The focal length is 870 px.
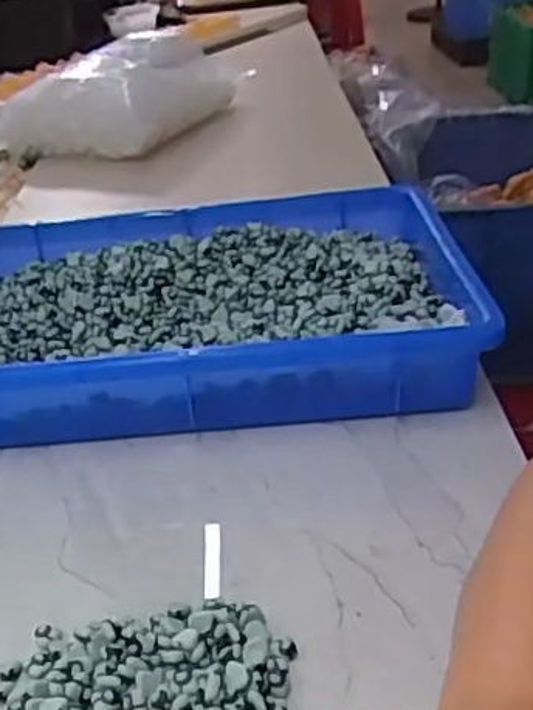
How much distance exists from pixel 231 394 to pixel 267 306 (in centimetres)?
13.1

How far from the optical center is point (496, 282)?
1.015m

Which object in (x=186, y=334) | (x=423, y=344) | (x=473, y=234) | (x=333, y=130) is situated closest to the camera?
(x=423, y=344)

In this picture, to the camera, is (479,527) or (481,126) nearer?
(479,527)

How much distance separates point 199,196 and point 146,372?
0.699 metres

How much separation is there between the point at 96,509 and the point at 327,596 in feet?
0.484

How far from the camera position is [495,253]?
1.005 meters

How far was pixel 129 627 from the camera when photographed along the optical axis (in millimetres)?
390

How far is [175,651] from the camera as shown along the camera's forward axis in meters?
0.375

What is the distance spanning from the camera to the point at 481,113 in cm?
136.5

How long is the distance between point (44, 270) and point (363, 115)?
0.732 m

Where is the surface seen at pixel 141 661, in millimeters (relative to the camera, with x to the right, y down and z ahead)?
(-54, 134, 367)

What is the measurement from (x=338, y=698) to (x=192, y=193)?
0.872 meters

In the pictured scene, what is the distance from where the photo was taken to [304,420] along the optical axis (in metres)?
0.542

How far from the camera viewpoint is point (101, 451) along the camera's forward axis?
1.746 feet

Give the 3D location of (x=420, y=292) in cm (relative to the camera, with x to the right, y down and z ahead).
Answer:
(10.5, -4.2, 61.1)

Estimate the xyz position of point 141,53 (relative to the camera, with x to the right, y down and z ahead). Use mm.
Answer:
(-158, -377, 1117)

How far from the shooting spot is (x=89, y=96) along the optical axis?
1.063 metres

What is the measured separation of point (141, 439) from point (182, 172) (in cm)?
66.3

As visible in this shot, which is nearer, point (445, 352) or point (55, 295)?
point (445, 352)

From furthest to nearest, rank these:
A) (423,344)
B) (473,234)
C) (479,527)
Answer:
(473,234) > (423,344) > (479,527)

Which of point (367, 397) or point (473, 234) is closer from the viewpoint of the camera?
point (367, 397)

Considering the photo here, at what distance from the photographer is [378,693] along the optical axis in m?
0.364
